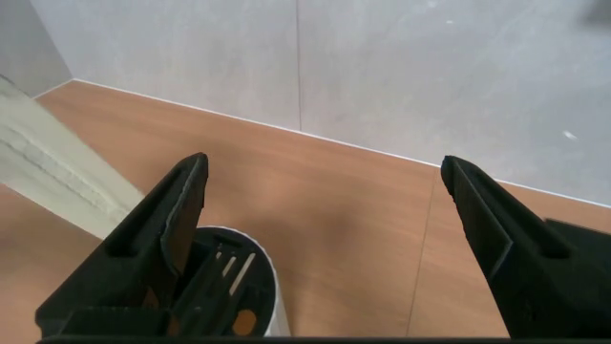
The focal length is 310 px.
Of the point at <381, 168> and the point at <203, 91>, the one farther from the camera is the point at <203, 91>.
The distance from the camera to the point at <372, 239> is 522 mm.
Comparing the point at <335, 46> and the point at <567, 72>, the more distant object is the point at <335, 46>.
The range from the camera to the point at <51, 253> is 526 mm.
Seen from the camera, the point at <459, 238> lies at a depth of 513 mm.
